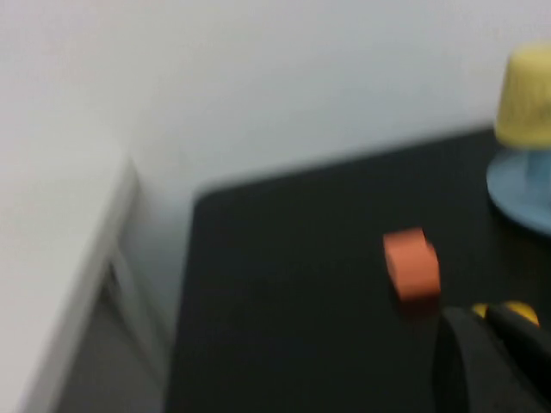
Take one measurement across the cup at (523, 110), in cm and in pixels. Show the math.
Actual size ~ 9.5 cm
Edges: (523, 46), (523, 148)
Size in the image = 148 - 46 = 102 px
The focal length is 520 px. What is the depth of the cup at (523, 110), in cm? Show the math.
Distance = focal length * actual size / size in the image = 520 * 9.5 / 102 = 48.4 cm
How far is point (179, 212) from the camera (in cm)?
77.6
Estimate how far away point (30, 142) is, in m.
0.70
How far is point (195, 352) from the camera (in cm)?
46.1
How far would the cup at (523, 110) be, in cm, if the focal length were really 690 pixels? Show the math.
Distance = focal length * actual size / size in the image = 690 * 9.5 / 102 = 64.3 cm
